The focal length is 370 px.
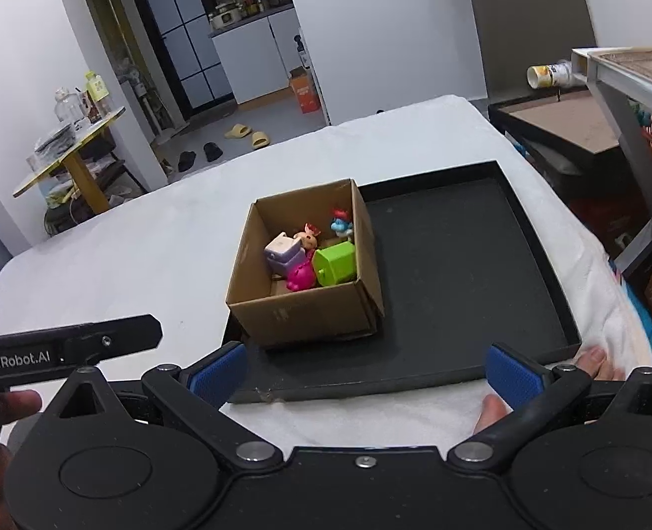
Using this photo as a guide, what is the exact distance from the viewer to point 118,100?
1.77m

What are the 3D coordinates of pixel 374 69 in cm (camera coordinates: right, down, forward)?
(22.1, -97.8, 166.3)

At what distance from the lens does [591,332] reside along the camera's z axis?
323mm

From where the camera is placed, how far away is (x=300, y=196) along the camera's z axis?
0.53 m

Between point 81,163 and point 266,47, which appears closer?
point 81,163

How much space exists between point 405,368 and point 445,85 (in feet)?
5.76

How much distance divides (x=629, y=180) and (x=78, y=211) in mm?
2088

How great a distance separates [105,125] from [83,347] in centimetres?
122.5

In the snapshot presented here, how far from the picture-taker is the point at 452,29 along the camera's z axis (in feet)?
4.87

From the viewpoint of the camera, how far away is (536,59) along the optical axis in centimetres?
79.5

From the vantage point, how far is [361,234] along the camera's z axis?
1.492ft

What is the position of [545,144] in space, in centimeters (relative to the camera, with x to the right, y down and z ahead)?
(43.2, -24.2, 61.4)

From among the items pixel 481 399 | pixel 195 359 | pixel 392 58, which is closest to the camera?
pixel 481 399

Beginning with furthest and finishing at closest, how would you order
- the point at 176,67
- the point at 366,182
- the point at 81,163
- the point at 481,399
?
1. the point at 176,67
2. the point at 81,163
3. the point at 366,182
4. the point at 481,399

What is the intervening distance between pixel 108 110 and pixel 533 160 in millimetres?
1478

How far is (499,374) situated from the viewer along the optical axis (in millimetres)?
109

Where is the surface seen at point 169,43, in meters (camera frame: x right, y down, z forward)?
(-1.609, -2.153, 2.959)

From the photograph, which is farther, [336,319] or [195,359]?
[195,359]

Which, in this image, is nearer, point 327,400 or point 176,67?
point 327,400

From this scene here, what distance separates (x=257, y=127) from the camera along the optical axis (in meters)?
2.53

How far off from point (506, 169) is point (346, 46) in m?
1.37

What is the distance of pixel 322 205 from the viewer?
534mm

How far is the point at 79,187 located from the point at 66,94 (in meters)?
0.40
